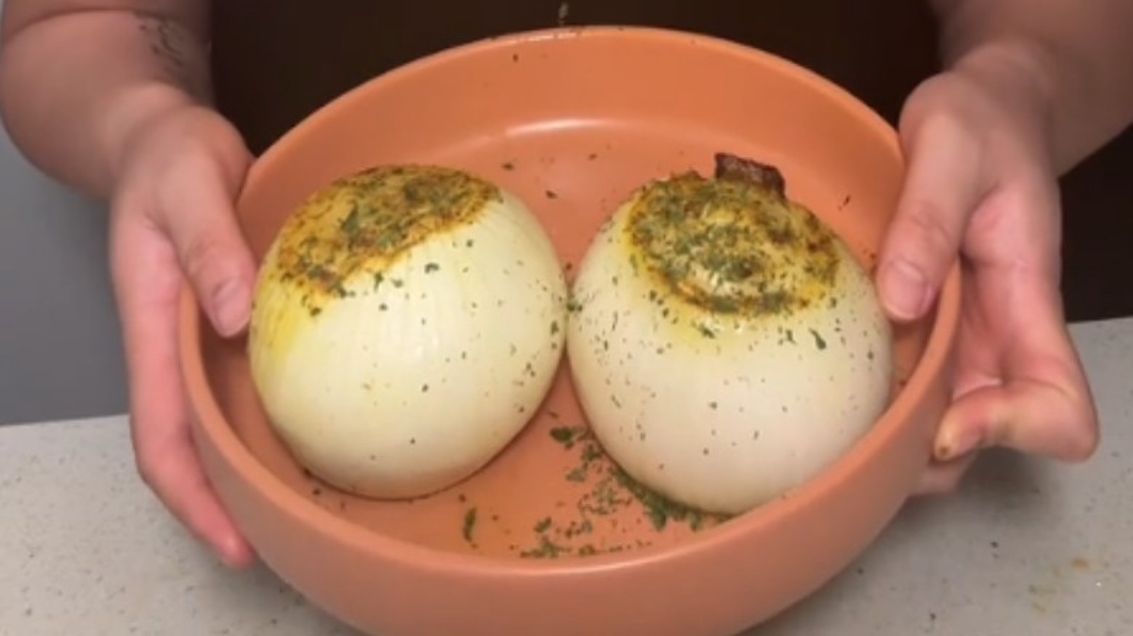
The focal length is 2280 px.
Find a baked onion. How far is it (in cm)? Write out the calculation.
Pixel: (727, 340)
Opposite edges: (677, 174), (773, 497)
Span in pixels = sqrt((773 - 677)^2 + (497 - 174)^2) = 337 px
Real span ≈ 10.3 cm
Depth = focal length * real span / span in pixels = 2280 * 10.3 / 337 = 69.7 cm
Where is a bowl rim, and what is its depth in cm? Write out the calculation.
Pixel: (562, 565)
Opposite edges: (202, 426), (957, 263)
Span in pixels = sqrt((957 - 202)^2 + (426 - 263)^2) = 772 px
Real span ≈ 22.8 cm
Depth = focal length * real span / span in pixels = 2280 * 22.8 / 772 = 67.3 cm
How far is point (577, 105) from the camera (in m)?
0.825
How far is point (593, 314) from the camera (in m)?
0.719
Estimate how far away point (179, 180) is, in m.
0.780
